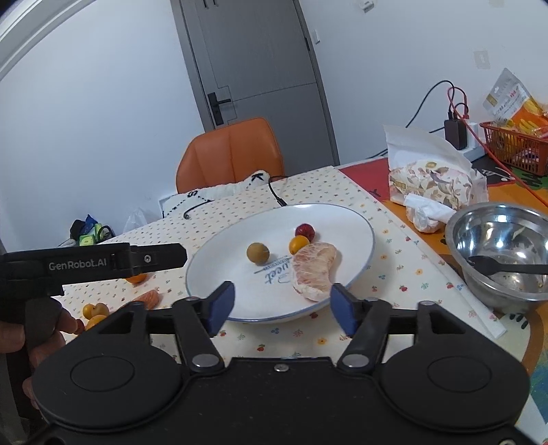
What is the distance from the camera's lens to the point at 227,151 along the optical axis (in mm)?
999

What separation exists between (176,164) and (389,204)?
5.416 ft

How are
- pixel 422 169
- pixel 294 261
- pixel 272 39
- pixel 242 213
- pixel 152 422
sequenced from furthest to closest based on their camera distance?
pixel 272 39 → pixel 242 213 → pixel 422 169 → pixel 294 261 → pixel 152 422

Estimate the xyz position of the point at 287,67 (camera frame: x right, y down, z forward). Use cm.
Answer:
(4.2, -110.9, 154.3)

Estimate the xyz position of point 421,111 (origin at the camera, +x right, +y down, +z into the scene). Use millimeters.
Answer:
(533, -437, 797)

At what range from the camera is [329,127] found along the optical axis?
69.47 inches

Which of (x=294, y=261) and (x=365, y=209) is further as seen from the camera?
(x=365, y=209)

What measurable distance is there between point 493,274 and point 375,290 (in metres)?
0.123

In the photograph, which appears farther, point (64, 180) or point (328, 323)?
point (64, 180)

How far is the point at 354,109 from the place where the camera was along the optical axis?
133.2 cm

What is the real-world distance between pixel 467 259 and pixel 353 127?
141.1cm

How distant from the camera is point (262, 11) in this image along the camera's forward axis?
132.9cm

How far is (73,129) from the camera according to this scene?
53.72 inches

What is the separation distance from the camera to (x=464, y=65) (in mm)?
496

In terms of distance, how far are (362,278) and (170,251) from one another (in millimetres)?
183

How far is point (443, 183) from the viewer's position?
27.7cm

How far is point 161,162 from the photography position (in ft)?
5.424

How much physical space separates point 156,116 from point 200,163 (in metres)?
0.892

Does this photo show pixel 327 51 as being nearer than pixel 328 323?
No

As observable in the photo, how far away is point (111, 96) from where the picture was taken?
1.364 m

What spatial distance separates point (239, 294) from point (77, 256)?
0.186 metres

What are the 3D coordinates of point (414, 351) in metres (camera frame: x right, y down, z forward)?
(0.035, 0.033, 0.055)

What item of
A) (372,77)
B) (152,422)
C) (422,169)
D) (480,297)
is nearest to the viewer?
(152,422)
